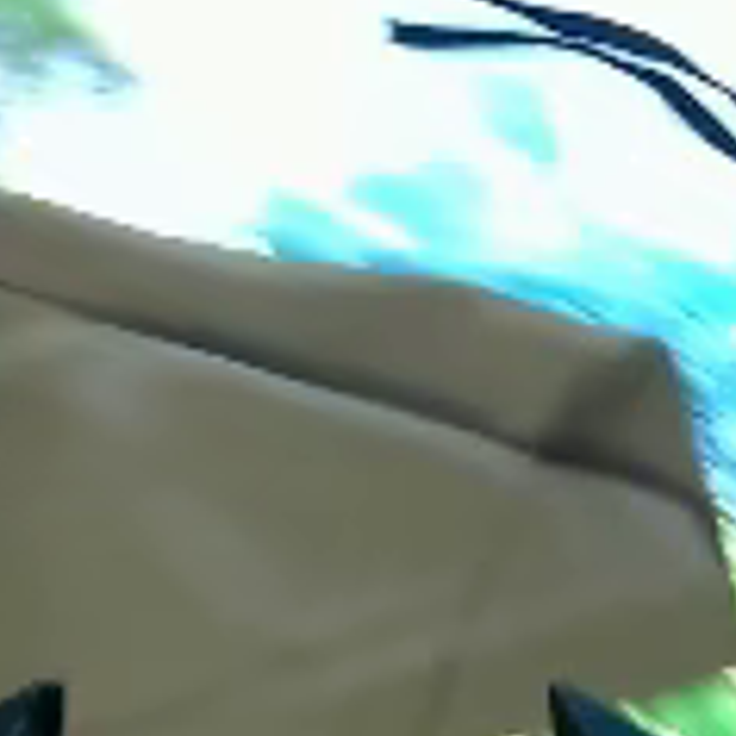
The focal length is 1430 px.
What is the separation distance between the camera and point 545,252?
42.9 cm

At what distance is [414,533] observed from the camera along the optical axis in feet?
1.357

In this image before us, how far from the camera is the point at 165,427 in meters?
0.416

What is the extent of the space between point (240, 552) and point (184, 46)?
153 mm

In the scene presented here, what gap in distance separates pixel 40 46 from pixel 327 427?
148 millimetres

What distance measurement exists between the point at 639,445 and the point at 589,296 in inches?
1.80

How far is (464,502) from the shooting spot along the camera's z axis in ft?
1.362

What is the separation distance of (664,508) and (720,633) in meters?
0.040

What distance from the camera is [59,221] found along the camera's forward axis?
434 millimetres

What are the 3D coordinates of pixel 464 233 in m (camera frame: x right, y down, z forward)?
(0.028, -0.039, 0.432)

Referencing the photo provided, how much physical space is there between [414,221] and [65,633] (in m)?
0.159

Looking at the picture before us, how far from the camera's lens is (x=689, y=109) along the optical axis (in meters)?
0.428

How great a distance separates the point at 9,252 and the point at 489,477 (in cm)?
15.9

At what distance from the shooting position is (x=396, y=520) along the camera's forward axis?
0.414 meters

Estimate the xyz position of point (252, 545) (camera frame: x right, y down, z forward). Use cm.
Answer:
(-3.3, 5.1, 41.2)

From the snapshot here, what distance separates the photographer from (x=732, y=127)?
1.399 feet

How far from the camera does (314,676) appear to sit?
40.8 cm

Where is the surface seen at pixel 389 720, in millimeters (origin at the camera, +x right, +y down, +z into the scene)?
(7, 102, 411)
